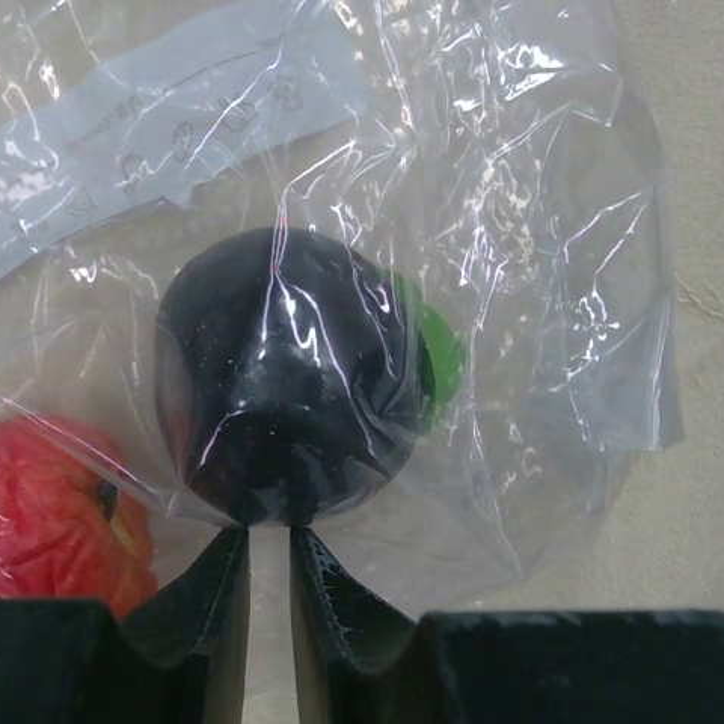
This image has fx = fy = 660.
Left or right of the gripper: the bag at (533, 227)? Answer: right
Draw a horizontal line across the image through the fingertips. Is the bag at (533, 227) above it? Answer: yes
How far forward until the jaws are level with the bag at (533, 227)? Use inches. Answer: 3.1 inches
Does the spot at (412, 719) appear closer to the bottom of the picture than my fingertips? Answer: yes
